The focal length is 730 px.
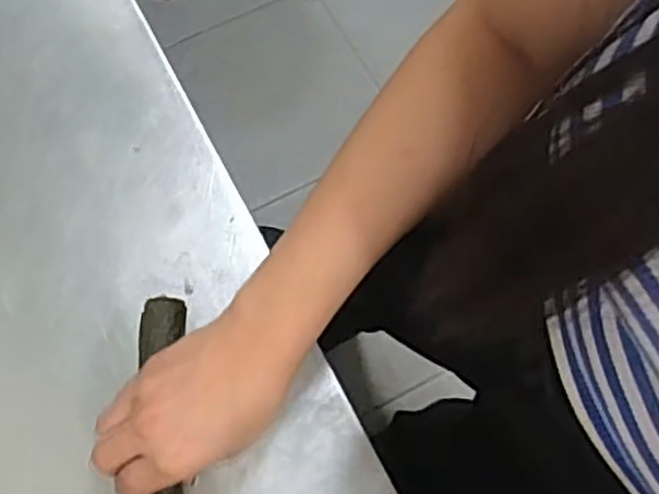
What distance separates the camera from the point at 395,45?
147.7 cm

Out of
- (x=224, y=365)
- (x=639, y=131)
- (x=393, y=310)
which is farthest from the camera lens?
(x=393, y=310)

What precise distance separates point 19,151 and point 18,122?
24 mm

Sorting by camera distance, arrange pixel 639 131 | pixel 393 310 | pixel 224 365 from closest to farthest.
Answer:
pixel 639 131 < pixel 224 365 < pixel 393 310

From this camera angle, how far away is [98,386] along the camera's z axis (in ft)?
1.57

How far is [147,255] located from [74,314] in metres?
0.06

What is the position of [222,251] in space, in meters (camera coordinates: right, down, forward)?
(-0.076, 0.001, 0.502)

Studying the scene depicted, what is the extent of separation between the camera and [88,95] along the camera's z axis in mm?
531

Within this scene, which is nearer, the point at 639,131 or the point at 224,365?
the point at 639,131

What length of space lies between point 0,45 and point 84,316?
23.0 cm

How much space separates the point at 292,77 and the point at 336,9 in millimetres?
178

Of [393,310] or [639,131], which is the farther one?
[393,310]

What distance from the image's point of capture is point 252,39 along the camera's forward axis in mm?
1427

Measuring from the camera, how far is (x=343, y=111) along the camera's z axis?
1436 mm

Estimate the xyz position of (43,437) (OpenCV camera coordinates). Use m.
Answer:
(-0.186, 0.121, 0.471)

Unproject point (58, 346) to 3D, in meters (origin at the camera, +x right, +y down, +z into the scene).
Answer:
(-0.185, 0.066, 0.487)

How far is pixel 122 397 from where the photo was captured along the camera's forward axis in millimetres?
414

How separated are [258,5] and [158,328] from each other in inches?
43.85

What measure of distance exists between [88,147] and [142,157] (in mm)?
45

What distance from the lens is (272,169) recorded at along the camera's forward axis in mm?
1369

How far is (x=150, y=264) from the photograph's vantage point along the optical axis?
50.2cm

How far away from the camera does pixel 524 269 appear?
0.65m
